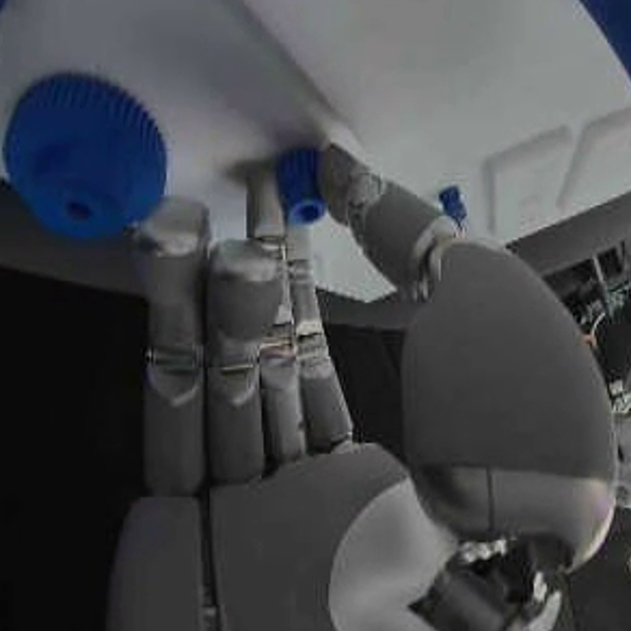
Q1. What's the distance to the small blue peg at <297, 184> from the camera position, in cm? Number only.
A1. 10.9

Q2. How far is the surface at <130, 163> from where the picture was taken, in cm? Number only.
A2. 7.7

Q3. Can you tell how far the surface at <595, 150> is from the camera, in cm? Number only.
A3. 11.0

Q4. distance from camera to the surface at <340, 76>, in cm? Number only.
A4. 8.2

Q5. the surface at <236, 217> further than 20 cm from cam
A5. no

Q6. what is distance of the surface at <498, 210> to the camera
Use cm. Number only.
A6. 16.9

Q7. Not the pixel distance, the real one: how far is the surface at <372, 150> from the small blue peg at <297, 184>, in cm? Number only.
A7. 3.7

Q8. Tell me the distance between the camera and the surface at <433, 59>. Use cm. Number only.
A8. 7.6

